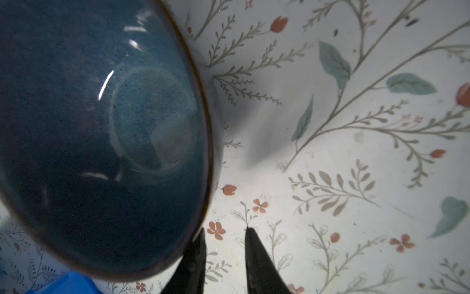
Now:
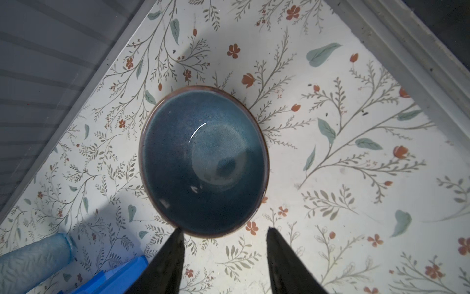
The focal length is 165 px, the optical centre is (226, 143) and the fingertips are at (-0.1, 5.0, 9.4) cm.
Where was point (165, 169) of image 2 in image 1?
[56, 155]
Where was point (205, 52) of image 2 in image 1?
out of view
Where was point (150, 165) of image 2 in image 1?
[10, 149]
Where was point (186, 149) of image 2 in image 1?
[102, 117]
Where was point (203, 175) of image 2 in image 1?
[133, 158]
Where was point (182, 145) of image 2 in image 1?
[90, 111]
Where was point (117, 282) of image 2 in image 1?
out of view
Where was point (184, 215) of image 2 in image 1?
[87, 233]
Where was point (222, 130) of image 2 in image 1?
[154, 81]
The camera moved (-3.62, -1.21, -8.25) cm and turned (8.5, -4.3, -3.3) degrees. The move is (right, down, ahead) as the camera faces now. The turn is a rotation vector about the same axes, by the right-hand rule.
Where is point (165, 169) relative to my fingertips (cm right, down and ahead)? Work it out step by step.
Same point in image 1: (56, 155)
Lens distortion: small
Without the rotation = (56, 155) rotated by (-8.5, 4.3, 3.3) degrees = (76, 169)
Shift in x = 76 − 165 = -89 px
Pixels from centre = 76 − 226 = -150 px
Depth = (focal length × move right − pixels from centre × move ahead) ÷ shift = (165 × (-3.62) − (-150) × (-8.25)) ÷ (-89) = (-597.3 − 1237.5) ÷ (-89) = -1834.8 ÷ (-89) = 20.6 cm
Right of the camera ≈ -7.7 cm
Down from the camera ≈ 3.1 cm
From the fingertips = (right, down, depth) − fingertips = (-7.7, 3.1, 20.6) − (-0.1, 5.0, 9.4) = (-7.6, -1.9, 11.2) cm
Between the fingers? no
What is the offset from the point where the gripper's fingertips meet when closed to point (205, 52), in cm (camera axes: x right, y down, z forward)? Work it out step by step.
Same point in image 1: out of view, so can't triangulate
Depth by eye ≈ 22.0 cm
Right of the camera ≈ -2.8 cm
Down from the camera ≈ -11.3 cm
From the fingertips = (right, down, depth) − fingertips = (-2.8, -11.3, 22.0) − (-0.1, 5.0, 9.4) = (-2.7, -16.3, 12.6) cm
Between the fingers? no
